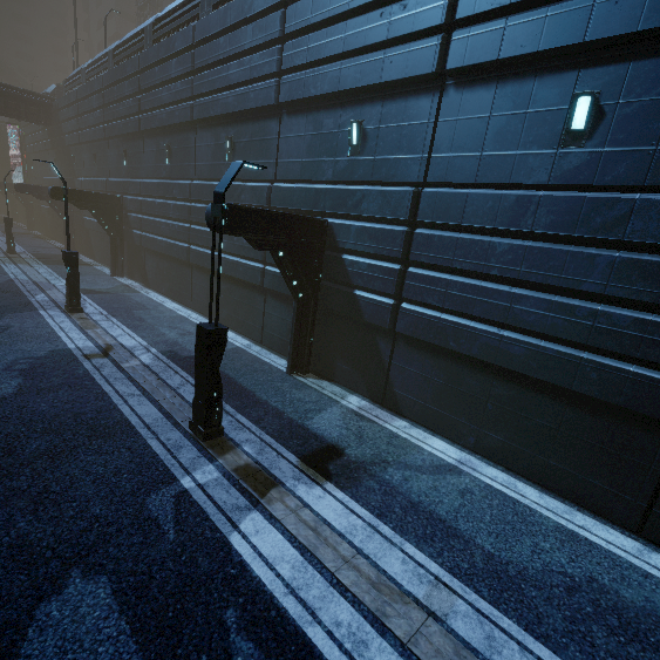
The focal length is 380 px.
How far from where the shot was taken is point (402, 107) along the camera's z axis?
31.3 feet

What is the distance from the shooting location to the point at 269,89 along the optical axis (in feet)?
41.7

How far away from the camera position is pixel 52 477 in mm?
6346

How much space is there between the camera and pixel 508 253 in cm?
785

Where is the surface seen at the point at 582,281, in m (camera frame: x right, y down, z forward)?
(4.67, -0.88, 6.97)

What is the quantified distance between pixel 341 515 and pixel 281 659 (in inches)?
96.9

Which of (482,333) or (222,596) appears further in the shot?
(482,333)

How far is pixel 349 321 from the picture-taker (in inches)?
448

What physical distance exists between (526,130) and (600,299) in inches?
143

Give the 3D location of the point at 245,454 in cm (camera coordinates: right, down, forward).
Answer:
(-176, 261, 776)

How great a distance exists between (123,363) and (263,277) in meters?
5.52

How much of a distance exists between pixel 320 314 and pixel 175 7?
1645 cm

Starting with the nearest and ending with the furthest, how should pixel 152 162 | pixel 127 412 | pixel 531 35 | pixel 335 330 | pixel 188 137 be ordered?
pixel 531 35, pixel 127 412, pixel 335 330, pixel 188 137, pixel 152 162

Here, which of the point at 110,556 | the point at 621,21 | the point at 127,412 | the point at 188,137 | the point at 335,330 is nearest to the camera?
the point at 110,556

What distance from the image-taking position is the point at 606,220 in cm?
666

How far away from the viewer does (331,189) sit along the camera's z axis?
11.2 metres

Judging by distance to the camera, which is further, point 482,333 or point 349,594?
point 482,333

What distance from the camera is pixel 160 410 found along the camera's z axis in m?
9.00

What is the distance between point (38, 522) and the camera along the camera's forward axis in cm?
543

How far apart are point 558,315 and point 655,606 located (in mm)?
4774

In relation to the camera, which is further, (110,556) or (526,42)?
(526,42)

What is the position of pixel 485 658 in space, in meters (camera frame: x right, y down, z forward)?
(1.90, 4.00, 4.41)

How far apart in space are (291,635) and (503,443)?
20.0 feet
